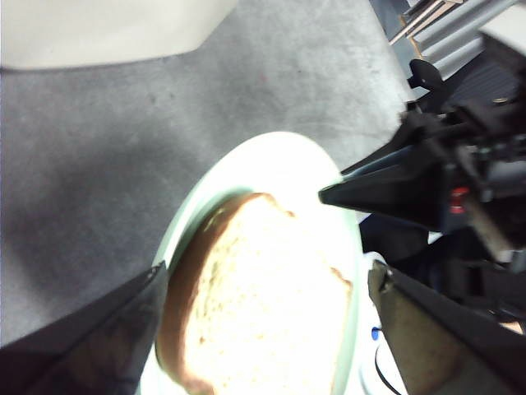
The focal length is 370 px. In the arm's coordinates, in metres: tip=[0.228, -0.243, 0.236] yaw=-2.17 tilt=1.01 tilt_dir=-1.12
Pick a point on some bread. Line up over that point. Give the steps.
Bread: at (256, 308)
Going straight down, the gripper lands at: (238, 283)
Offset right in the image ≈ 0.012 m
Offset up in the image ≈ -0.007 m
Image right, in the arm's axes = (cos(yaw), sin(yaw)) = (cos(-2.17), sin(-2.17)) = (-0.564, -0.826)
Image up, in the arm's axes = (-sin(yaw), cos(yaw)) = (0.826, -0.564)
Move = offset right × image right + offset up × image up = 0.012 × (-0.564, -0.826) + (-0.007) × (0.826, -0.564) = (-0.013, -0.006) m
Goal = tip + move = (0.228, -0.243) + (-0.013, -0.006) = (0.215, -0.249) m
Distance to move = √((-0.013)² + (-0.006)²) = 0.014 m
Lined up to begin with (within 0.02 m)? 0.014 < 0.02, so yes
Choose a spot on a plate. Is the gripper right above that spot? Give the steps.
Plate: at (280, 164)
Going straight down, the gripper lands at: (238, 283)
Offset right in the image ≈ 0.035 m
Offset up in the image ≈ 0.075 m
Image right, in the arm's axes = (cos(yaw), sin(yaw)) = (cos(-2.17), sin(-2.17)) = (-0.564, -0.826)
Image up, in the arm's axes = (-sin(yaw), cos(yaw)) = (0.826, -0.564)
Move = offset right × image right + offset up × image up = 0.035 × (-0.564, -0.826) + 0.075 × (0.826, -0.564) = (0.042, -0.071) m
Goal = tip + move = (0.228, -0.243) + (0.042, -0.071) = (0.270, -0.314) m
Distance to move = √(0.042² + (-0.071)²) = 0.082 m
Lined up (within 0.02 m)? 0.082 ≥ 0.02, so no
